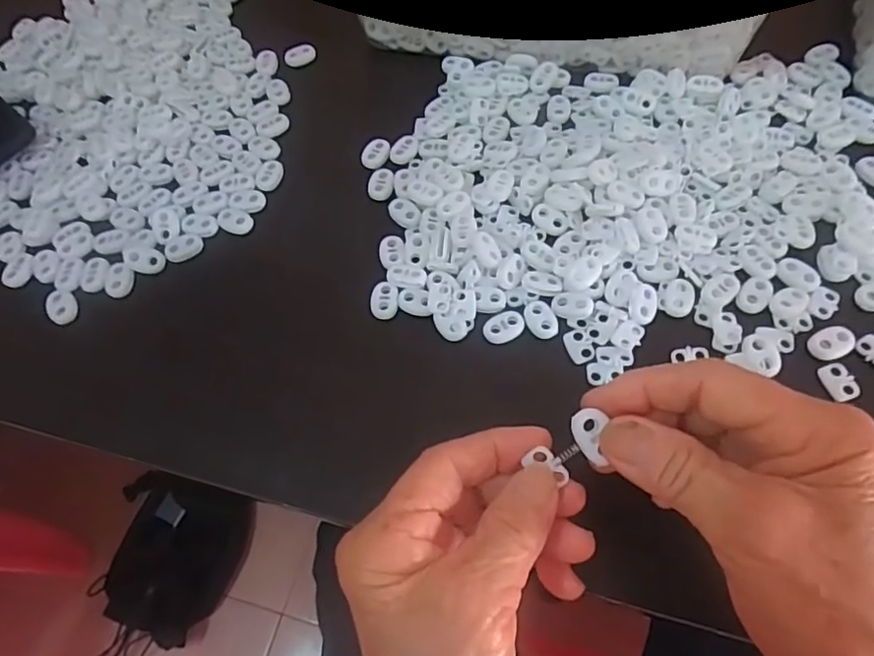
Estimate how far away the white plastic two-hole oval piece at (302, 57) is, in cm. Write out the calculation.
Opposite edges: (283, 56), (316, 55)
Physical size ≈ 2.4 cm
Apparent size = √((316 − 283)² + (56 − 55)²) = 33 px
Focal length ≈ 580 px
Distance from the camera = focal length × physical size / apparent size = 580 × 2.4 / 33 = 42.2 cm
